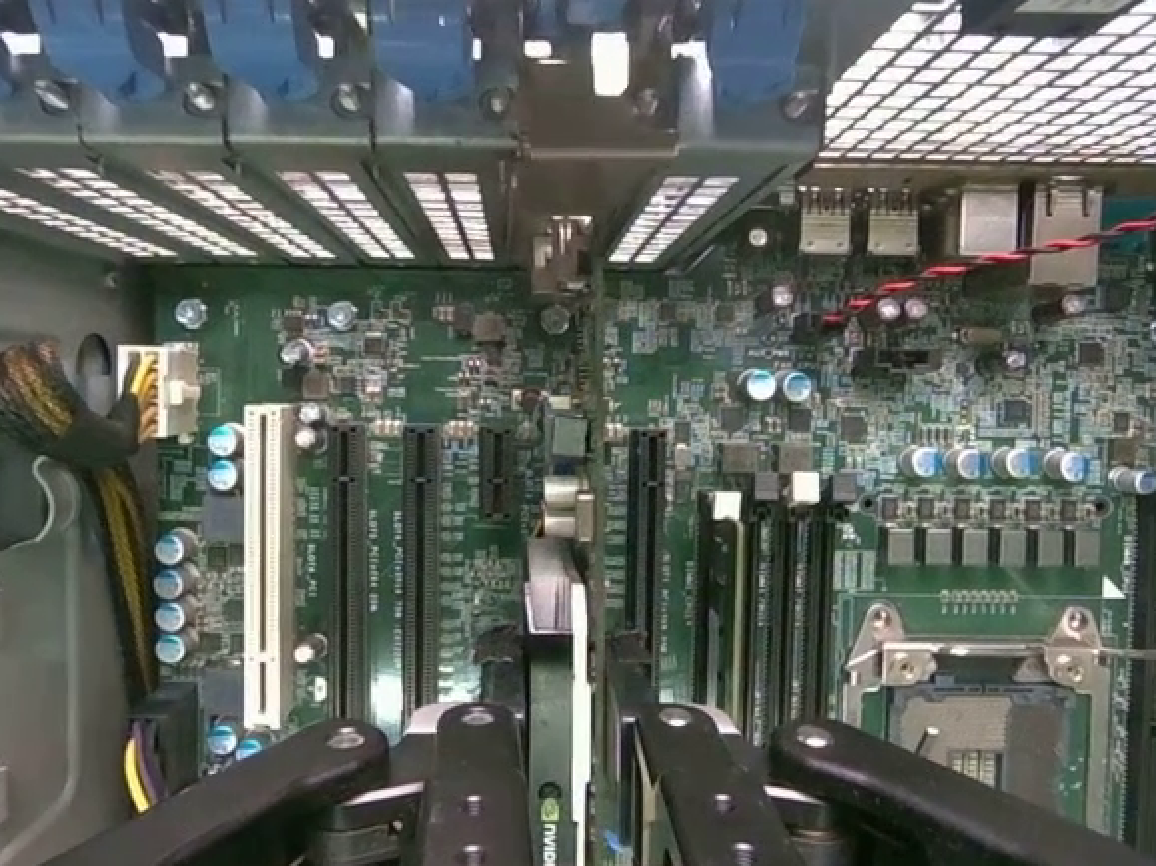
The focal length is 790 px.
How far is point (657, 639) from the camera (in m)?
0.216
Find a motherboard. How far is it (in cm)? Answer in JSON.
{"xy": [865, 525], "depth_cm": 21.7}
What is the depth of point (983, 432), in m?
0.217
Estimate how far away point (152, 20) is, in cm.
9.9
